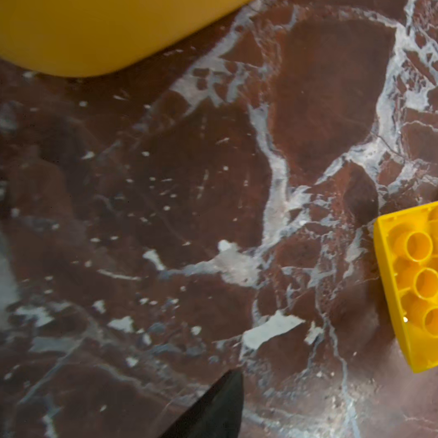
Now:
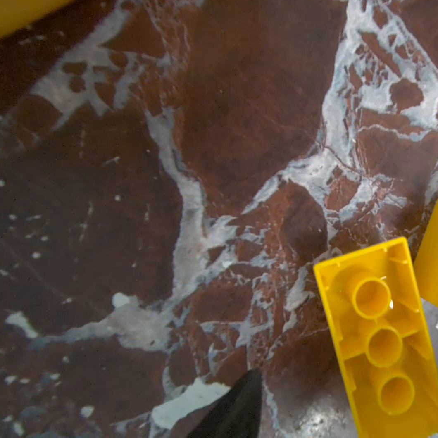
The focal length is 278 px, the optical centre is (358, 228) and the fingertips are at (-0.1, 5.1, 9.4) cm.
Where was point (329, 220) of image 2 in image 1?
[379, 192]
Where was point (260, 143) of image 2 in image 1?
[330, 131]
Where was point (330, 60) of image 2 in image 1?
[383, 71]
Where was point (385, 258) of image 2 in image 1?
[428, 217]
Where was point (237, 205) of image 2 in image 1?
[311, 177]
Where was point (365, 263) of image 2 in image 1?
[414, 220]
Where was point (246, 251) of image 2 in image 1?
[317, 213]
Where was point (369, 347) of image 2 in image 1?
[416, 283]
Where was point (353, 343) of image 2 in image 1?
[404, 280]
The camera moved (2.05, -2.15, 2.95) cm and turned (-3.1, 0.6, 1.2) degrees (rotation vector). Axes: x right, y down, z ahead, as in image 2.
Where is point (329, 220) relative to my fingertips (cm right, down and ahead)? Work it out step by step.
Match in image 1: (379, 192)
Lens distortion: small
Without the rotation = (379, 192) rotated by (3.1, -0.6, -1.2) degrees = (375, 176)
Disparity in x = 375 − 329 = 46 px
Pixels from centre = 375 − 358 = 17 px
Depth = (focal length × move right − pixels from centre × move ahead) / disparity = (278 × 2.05 − 17 × 2.95) / 46 = (569.9 − 50.15) / 46 = 519.75 / 46 = 11.3 cm
Right of the camera = (x − centre x) × depth / focal length = (329 − 358) × 11.3 / 278 = -1.2 cm
Down from the camera = (y − centre y) × depth / focal length = (220 − 228) × 11.3 / 278 = -0.3 cm
Offset = (right, down, depth) − fingertips = (-1.2, -0.3, 11.3) − (-0.1, 5.1, 9.4) = (-1.1, -5.4, 1.9) cm
Is that point where the fingertips would close? no
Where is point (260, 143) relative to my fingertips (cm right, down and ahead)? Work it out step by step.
Match in image 1: (330, 131)
Lens distortion: small
Without the rotation = (330, 131) rotated by (3.1, -0.6, -1.2) degrees = (324, 114)
Disparity in x = 324 − 260 = 64 px
Pixels from centre = 324 − 358 = -34 px
Depth = (focal length × move right − pixels from centre × move ahead) / disparity = (278 × 2.05 − (-34) × 2.95) / 64 = (569.9 − (-100.3)) / 64 = 670.2 / 64 = 10.5 cm
Right of the camera ≈ -3.7 cm
Down from the camera ≈ -3.0 cm
Offset = (right, down, depth) − fingertips = (-3.7, -3.0, 10.5) − (-0.1, 5.1, 9.4) = (-3.6, -8.1, 1.1) cm
Is that point where the fingertips would close? no
